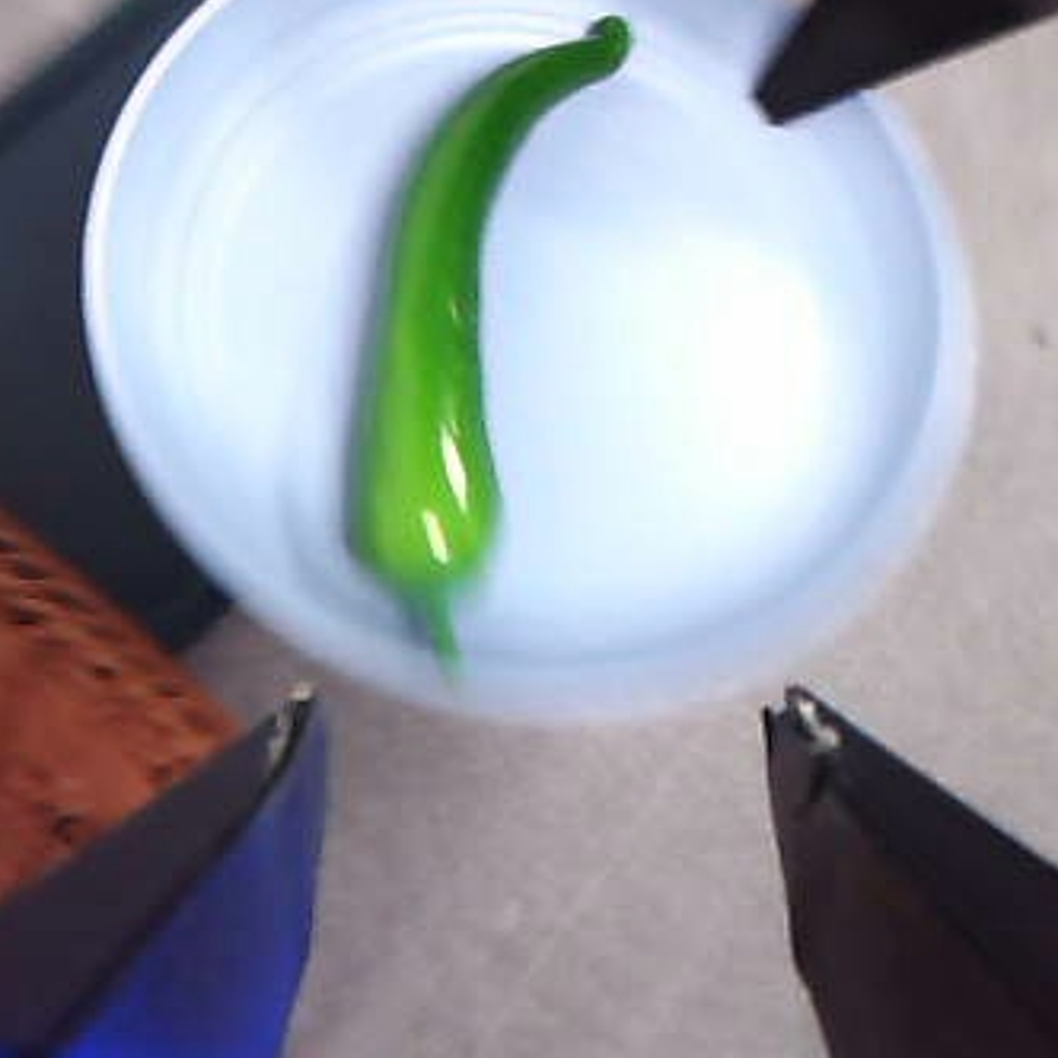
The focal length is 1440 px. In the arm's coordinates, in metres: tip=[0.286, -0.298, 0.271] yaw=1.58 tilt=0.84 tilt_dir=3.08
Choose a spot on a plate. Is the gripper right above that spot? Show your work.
Plate: at (785, 352)
Spot straight below the gripper: (479, 1037)
Error right in the picture ≈ 0.071 m
Error up in the picture ≈ 0.147 m
Picture right, in the arm's axes = (cos(yaw), sin(yaw)) = (cos(1.58), sin(1.58)) = (-0.009, 1.000)
Picture up, in the arm's axes = (-sin(yaw), cos(yaw)) = (-1.000, -0.009)
Move = error right × picture right + error up × picture up = 0.071 × (-0.009, 1.000) + 0.147 × (-1.000, -0.009) = (-0.148, 0.070) m
Target = tip + move = (0.286, -0.298) + (-0.148, 0.070) = (0.138, -0.228) m
Length of the move = √((-0.148)² + 0.070²) = 0.164 m
Lined up (within 0.02 m)? 0.164 ≥ 0.02, so no
